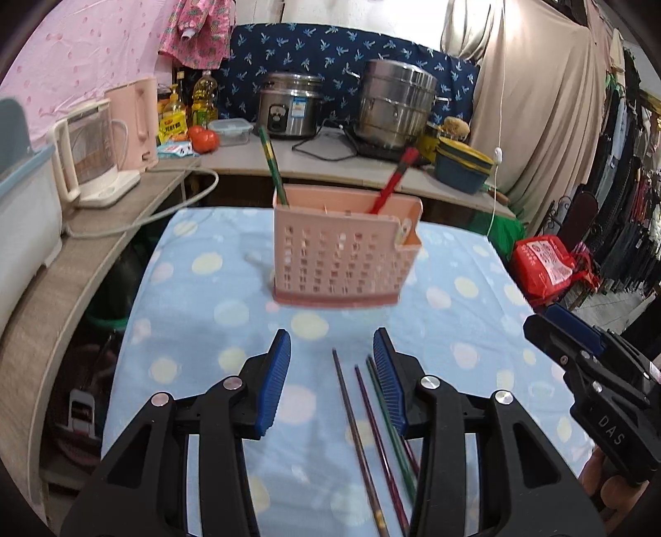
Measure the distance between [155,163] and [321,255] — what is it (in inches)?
22.27

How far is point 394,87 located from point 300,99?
322 mm

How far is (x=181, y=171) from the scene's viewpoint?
1.629 feet

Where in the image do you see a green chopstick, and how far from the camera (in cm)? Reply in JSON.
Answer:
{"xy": [271, 165], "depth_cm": 26.7}

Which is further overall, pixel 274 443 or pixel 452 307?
pixel 452 307

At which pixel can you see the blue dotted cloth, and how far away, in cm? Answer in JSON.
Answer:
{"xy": [198, 298], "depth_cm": 32.5}

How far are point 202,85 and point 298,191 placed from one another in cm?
82.3

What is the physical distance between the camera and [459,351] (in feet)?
1.037

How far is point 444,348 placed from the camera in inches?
12.51

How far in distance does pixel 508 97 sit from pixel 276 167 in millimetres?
1224

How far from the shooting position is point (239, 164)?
0.621 m

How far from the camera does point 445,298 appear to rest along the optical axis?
15.49 inches

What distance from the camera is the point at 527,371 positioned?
0.960 ft

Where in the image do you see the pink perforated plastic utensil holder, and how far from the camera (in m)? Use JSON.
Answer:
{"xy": [342, 252], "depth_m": 0.291}

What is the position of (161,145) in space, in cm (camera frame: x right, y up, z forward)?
(-53.9, 39.0, 60.9)

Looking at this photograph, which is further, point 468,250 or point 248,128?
point 248,128

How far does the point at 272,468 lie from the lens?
183mm

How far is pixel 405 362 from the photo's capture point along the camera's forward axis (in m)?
0.090

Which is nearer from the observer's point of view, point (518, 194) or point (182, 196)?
point (182, 196)

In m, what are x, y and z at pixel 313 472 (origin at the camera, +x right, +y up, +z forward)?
(-0.016, -0.197, 0.187)

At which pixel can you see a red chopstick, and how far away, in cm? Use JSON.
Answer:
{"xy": [393, 181], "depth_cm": 29.7}
